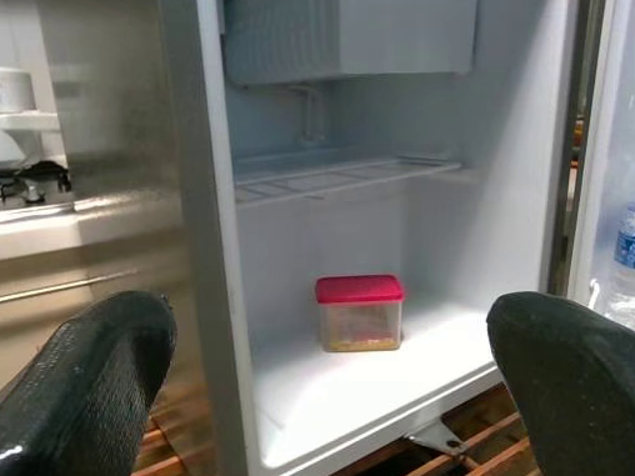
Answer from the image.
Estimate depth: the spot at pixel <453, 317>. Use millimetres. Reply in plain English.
By my estimate, the spot at pixel <453, 317> is 608 mm from the camera.
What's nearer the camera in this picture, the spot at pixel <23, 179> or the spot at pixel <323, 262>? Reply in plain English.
When the spot at pixel <23, 179> and the spot at pixel <323, 262> are compared by distance to the camera, the closer is the spot at pixel <323, 262>.
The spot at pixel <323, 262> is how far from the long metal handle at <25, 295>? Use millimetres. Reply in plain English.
The segment joining the long metal handle at <25, 295> and the spot at pixel <323, 262> has a length of 394 mm.
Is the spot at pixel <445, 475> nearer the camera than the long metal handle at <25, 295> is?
Yes.
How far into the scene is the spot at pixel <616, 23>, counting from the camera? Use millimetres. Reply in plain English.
By my estimate, the spot at pixel <616, 23> is 400 mm from the camera.
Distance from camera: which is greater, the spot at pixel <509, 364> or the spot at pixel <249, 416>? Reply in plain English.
Of the spot at pixel <509, 364> and the spot at pixel <249, 416>, the one farther from the camera is the spot at pixel <249, 416>.
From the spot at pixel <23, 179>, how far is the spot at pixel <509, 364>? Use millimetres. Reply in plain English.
From the spot at pixel <23, 179> to the spot at pixel <509, 364> it is 912 mm.
